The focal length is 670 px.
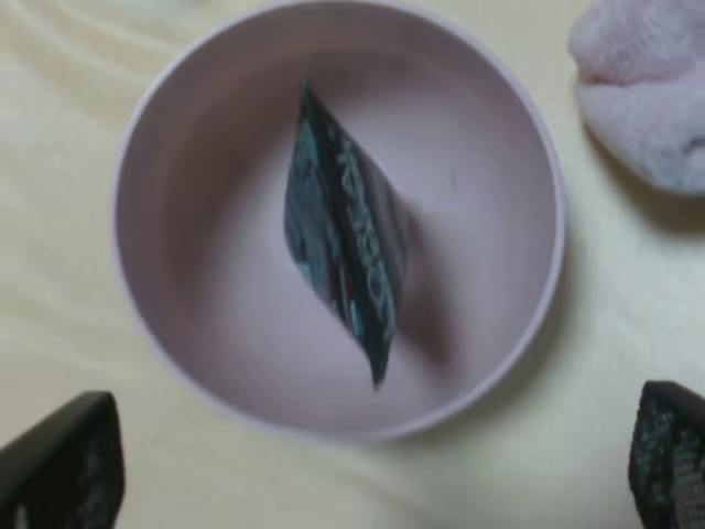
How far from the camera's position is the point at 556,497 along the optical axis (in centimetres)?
29.9

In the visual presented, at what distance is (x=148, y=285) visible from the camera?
9.15 inches

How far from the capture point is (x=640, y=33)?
0.225 metres

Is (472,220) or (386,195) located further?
(472,220)

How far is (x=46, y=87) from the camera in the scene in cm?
28.1

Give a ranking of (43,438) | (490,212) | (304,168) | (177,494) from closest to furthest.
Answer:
(43,438), (304,168), (490,212), (177,494)

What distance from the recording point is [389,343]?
0.176 m

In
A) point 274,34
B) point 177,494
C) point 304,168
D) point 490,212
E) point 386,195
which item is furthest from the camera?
point 177,494

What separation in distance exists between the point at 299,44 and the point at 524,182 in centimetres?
9.3

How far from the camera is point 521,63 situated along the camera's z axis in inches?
11.11

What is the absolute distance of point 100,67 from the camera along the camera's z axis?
0.281 metres

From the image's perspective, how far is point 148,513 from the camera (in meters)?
0.299

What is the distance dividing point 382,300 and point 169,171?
10.4 centimetres

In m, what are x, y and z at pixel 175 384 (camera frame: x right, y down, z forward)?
(-0.078, 0.052, 0.294)

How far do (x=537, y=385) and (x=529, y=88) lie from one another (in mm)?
127

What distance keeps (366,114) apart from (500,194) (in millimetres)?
64

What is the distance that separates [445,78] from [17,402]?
0.226 metres

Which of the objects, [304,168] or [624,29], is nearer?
[304,168]

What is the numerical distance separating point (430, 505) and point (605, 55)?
19.8cm

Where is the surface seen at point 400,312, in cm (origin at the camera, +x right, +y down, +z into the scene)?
(1.9, 2.0, 28.5)

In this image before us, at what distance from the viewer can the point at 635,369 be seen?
0.966 feet

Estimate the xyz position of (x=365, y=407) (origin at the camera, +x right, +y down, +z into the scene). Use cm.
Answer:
(0.4, 5.2, 24.6)

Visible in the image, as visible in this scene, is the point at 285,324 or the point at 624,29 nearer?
the point at 624,29
